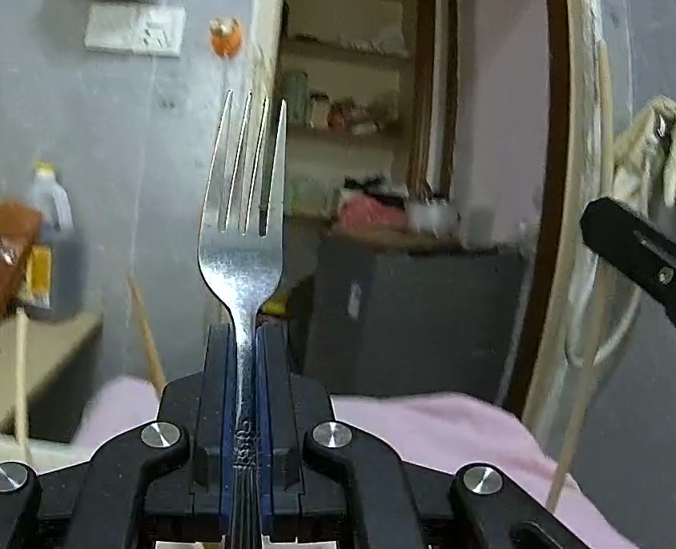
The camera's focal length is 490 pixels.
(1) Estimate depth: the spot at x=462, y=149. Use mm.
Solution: 1909
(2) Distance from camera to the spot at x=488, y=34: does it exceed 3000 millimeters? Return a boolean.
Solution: False
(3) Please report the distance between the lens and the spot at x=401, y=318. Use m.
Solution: 1.297
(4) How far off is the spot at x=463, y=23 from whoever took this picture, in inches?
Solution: 73.0
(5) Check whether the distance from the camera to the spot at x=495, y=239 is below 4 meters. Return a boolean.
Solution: True
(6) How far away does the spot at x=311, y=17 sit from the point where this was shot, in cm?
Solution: 202.9
